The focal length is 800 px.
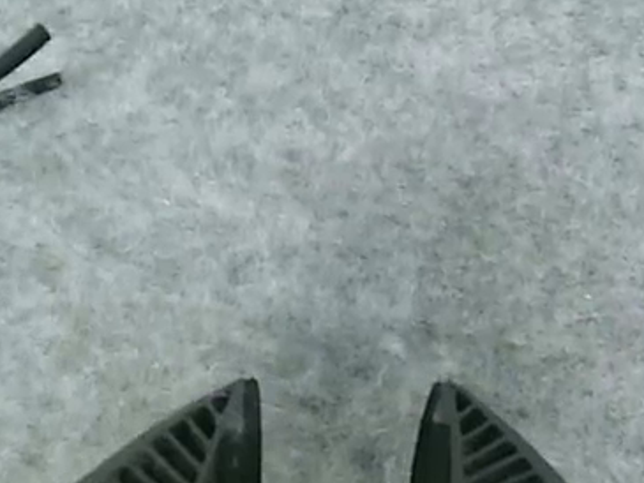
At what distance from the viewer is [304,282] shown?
18.8cm

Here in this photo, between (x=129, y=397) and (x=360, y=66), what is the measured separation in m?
0.106

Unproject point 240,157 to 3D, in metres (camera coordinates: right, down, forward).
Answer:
(-0.020, -0.021, 0.201)

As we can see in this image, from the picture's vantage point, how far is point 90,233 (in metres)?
0.188

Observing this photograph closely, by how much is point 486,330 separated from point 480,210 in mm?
32

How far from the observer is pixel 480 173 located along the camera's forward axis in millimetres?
206

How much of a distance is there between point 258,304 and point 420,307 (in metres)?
0.038

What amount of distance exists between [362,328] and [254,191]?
0.143 feet

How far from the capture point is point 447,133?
0.690 feet

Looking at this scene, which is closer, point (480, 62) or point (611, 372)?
point (611, 372)

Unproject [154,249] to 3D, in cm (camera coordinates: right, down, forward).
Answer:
(-4.0, 0.2, 18.8)

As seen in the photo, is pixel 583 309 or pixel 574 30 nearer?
pixel 583 309

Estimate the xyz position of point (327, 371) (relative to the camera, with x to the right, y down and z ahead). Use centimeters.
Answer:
(0.1, 2.9, 17.9)

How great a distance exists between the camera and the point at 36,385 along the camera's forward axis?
172 mm

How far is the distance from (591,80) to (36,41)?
0.473 feet

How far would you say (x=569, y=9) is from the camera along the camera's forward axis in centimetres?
23.3

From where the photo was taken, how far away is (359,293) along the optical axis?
0.188 metres

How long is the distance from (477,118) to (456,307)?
2.14 inches

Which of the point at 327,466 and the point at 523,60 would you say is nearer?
the point at 327,466

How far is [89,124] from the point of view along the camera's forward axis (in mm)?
200

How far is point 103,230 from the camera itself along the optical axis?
18.9 centimetres
